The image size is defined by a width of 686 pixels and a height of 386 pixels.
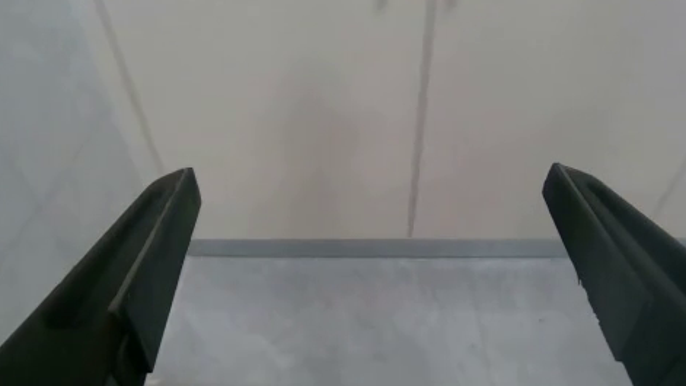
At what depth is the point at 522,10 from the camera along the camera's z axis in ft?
1.92

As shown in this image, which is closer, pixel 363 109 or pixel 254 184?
pixel 363 109

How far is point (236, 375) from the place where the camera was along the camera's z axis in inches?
31.53

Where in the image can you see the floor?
(356, 328)

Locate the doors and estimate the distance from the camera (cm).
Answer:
(310, 66), 64.3 cm

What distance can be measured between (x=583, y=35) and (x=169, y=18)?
0.53 meters

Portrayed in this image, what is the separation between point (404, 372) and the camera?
2.619 ft

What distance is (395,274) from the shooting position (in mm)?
949

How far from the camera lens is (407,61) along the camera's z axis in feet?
2.08

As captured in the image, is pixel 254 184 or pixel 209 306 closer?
pixel 254 184

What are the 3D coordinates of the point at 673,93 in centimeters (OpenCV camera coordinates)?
(45.8, -13.7, 65.5)

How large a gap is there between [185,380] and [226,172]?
1.185 ft

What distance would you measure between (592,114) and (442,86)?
223 millimetres

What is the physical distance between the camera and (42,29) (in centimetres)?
56.5

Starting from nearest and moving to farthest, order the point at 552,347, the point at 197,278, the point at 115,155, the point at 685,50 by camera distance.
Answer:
the point at 685,50 → the point at 115,155 → the point at 552,347 → the point at 197,278

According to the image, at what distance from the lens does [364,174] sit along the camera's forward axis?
766mm

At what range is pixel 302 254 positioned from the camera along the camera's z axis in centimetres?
96.2

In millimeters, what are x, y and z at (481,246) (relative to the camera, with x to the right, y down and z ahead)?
(280, 110, 959)

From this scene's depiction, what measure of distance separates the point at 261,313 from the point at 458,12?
614 millimetres
